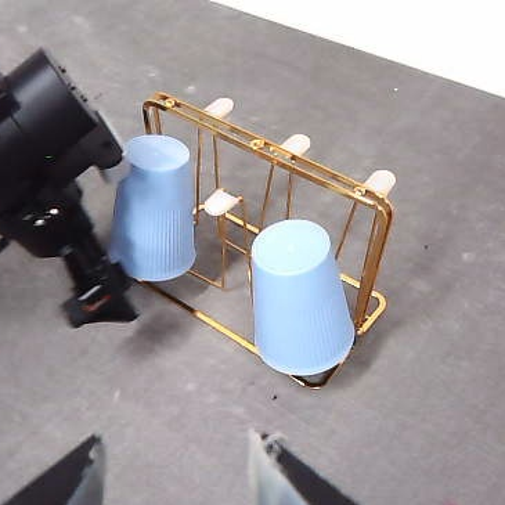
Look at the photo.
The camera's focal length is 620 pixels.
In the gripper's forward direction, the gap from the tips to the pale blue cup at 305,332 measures 0.317 m.
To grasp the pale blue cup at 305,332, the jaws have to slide right.
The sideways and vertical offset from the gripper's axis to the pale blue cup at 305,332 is 0.088 m to the right and 0.098 m down.
